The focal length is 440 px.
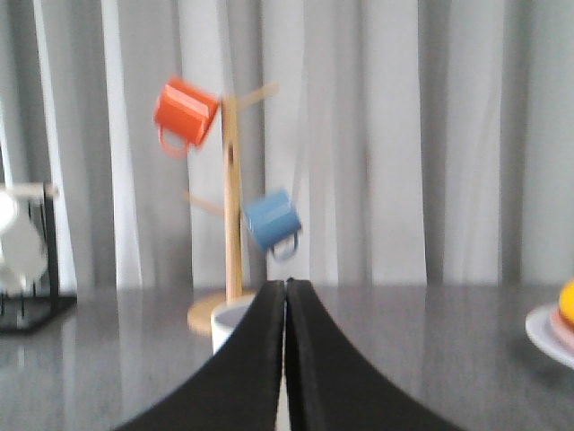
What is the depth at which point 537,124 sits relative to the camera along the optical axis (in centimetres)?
73.2

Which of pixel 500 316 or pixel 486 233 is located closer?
pixel 500 316

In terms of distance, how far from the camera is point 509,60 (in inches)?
28.39

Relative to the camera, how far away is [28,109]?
2.565 ft

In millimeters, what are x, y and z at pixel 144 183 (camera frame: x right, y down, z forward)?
(-256, -40, 775)

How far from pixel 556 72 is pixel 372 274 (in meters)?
0.440

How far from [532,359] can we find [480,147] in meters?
0.361

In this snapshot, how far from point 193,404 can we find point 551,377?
19.33 inches

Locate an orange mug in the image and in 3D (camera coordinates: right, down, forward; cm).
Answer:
(185, 112), at (-13.8, -12.3, 57.7)

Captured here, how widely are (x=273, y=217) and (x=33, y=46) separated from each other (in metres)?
0.547

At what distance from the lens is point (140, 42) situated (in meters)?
0.752

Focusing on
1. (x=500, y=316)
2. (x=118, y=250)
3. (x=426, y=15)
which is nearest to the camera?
(x=500, y=316)

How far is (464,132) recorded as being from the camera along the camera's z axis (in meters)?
0.729

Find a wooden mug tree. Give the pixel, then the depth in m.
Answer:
(232, 206), 0.603 m

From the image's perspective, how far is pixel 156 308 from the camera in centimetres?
65.3

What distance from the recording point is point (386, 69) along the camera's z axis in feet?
2.367

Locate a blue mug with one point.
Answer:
[273, 224]

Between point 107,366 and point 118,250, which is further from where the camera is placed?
point 118,250

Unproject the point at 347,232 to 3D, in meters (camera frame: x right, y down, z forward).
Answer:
(0.101, 0.045, 0.775)

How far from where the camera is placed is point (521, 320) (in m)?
0.589
